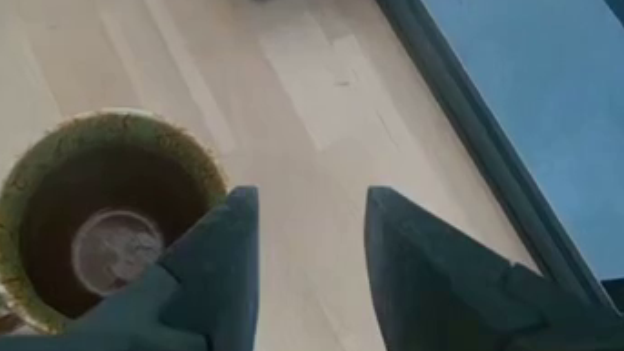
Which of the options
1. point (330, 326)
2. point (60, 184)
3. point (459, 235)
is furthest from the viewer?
point (330, 326)

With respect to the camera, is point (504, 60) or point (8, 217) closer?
point (8, 217)

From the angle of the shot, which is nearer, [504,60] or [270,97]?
[270,97]

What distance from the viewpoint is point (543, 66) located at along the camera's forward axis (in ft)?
5.213

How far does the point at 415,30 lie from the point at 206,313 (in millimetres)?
388

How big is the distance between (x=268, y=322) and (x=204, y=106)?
0.463 feet

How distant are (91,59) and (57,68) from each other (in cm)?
2.3

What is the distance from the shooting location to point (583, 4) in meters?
1.699

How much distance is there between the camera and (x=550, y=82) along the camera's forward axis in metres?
1.583

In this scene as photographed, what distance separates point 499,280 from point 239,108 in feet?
1.064

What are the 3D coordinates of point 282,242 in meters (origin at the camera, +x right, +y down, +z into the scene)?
(-0.019, 0.041, 0.372)

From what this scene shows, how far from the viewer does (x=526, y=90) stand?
1549 millimetres

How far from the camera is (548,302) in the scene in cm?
7.0

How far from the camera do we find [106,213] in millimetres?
331

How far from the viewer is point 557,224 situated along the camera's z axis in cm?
41.7

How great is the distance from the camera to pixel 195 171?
0.876ft

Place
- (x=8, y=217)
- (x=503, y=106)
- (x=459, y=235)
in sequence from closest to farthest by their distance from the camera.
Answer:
(x=459, y=235) < (x=8, y=217) < (x=503, y=106)

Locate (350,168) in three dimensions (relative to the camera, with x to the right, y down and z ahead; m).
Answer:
(0.024, -0.006, 0.398)

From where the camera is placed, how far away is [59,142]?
9.59 inches

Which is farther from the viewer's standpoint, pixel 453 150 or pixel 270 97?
pixel 453 150

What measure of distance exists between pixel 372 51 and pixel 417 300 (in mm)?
361

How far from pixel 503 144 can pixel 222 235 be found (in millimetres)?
365

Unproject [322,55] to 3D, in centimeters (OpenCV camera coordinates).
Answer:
(0.7, -8.5, 41.4)
